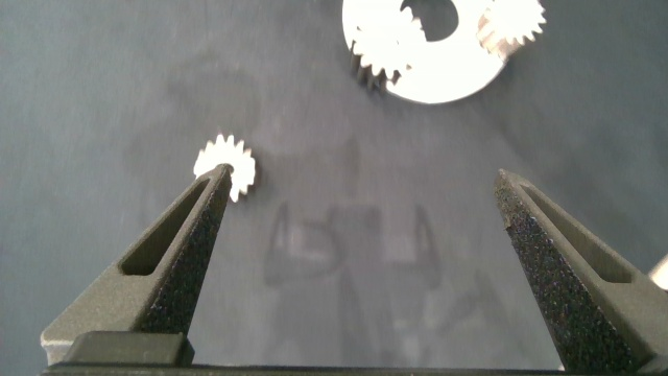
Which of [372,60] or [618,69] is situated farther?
[618,69]

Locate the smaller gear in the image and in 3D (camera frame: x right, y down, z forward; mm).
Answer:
(232, 154), at (-72, -24, 240)

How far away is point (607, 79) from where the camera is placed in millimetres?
280

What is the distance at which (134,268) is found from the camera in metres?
0.080

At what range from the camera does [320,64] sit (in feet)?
0.886

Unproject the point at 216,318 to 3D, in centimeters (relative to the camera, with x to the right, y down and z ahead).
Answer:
(-9.0, 10.0, 25.7)

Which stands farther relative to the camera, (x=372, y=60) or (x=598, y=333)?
(x=372, y=60)

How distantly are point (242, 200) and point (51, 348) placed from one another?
0.201 meters

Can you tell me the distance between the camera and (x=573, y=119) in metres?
0.276

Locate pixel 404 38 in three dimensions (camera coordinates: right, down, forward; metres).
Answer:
(0.053, -0.112, 0.253)

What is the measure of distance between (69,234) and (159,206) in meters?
0.072

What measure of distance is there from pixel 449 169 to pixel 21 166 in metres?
0.335

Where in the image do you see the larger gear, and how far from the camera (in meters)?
(380, 57), 0.243 meters

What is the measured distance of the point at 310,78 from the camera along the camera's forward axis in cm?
26.9

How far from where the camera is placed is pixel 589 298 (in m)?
0.075

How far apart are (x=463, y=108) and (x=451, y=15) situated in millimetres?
78

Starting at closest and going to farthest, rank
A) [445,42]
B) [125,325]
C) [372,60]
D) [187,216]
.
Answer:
[125,325]
[187,216]
[372,60]
[445,42]

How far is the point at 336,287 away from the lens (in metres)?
0.260

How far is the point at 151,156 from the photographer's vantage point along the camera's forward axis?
26.3 centimetres
